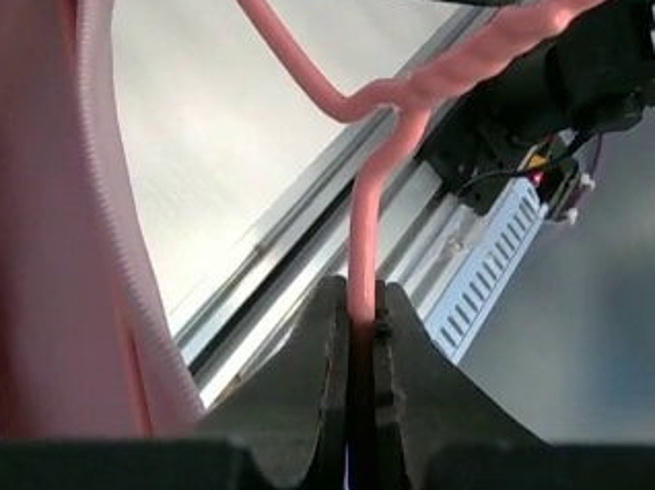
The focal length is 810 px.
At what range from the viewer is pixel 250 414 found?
8.4 centimetres

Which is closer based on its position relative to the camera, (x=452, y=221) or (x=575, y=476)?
(x=575, y=476)

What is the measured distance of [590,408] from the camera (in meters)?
0.627

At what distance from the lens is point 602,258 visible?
673mm

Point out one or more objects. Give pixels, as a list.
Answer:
- thin pink wire hanger [367,194]

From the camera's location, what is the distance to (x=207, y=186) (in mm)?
463

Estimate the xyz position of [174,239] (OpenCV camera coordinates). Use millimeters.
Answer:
(-83, -4, 445)

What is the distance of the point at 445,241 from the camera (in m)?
0.565

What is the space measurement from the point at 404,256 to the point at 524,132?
0.143 m

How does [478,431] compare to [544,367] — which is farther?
[544,367]

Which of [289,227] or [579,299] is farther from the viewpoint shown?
[579,299]

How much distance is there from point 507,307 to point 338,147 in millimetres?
181

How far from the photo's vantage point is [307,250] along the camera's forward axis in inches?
19.62

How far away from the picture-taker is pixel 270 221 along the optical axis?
1.593 ft

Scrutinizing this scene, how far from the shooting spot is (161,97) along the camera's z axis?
456 millimetres

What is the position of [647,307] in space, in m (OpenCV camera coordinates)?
(0.283, 0.055, 0.698)

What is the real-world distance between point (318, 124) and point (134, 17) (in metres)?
0.133

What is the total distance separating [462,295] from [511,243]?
0.229 feet
